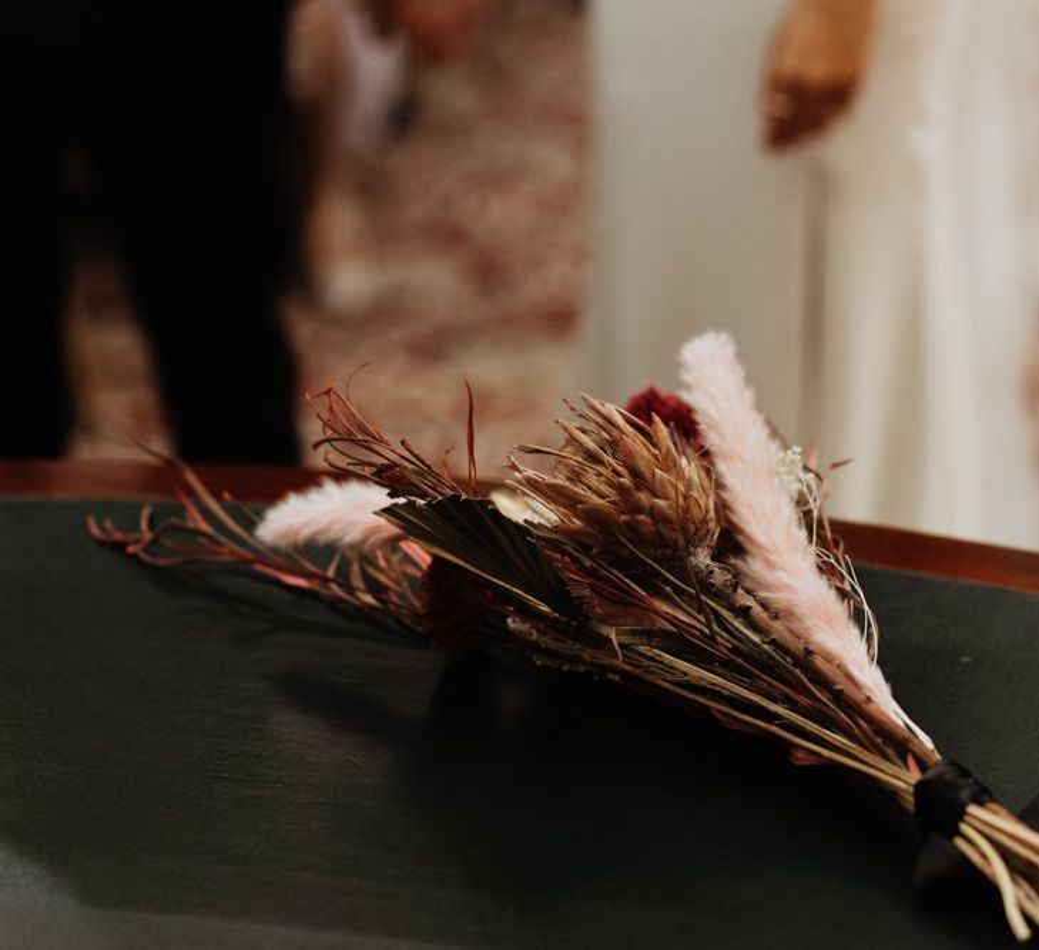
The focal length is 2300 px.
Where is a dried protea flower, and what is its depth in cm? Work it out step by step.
Location: (624, 489)
Edges: (520, 446), (716, 536)
Size in the image = √((716 - 520)² + (536 - 446)²) = 216 px
Actual size ≈ 8.3 cm
Distance = focal length · actual size / size in the image = 2300 · 8.3 / 216 = 88.4 cm
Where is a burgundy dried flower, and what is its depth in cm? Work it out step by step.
Location: (455, 607)
Edges: (446, 559), (462, 653)
Size in the image = √((462 - 446)² + (653 - 559)²) = 95 px
Actual size ≈ 3.9 cm
Distance = focal length · actual size / size in the image = 2300 · 3.9 / 95 = 94.4 cm
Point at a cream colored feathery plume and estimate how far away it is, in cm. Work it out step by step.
Location: (768, 514)
Edges: (689, 341), (914, 728)
Size in the image = √((914 - 689)² + (728 - 341)²) = 448 px
Actual size ≈ 17.4 cm
Distance = focal length · actual size / size in the image = 2300 · 17.4 / 448 = 89.3 cm
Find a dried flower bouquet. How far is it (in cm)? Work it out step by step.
Location: (626, 576)
Edges: (184, 469), (1032, 832)
Size in the image = √((1032 - 184)² + (832 - 469)²) = 922 px
Actual size ≈ 35.7 cm
Distance = focal length · actual size / size in the image = 2300 · 35.7 / 922 = 89.1 cm
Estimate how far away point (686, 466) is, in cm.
89.2
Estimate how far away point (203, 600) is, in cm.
102.7
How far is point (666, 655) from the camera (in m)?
0.876
